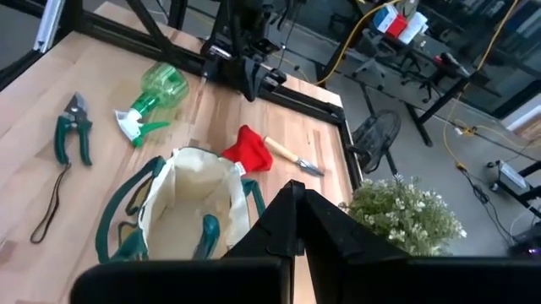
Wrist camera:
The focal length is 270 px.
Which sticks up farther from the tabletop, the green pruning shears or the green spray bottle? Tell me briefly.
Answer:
The green spray bottle is taller.
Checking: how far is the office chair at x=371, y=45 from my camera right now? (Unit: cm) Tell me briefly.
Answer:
Estimated at 357.2 cm.
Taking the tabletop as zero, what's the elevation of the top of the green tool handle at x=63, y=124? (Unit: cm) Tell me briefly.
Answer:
Its top is 1.7 cm up.
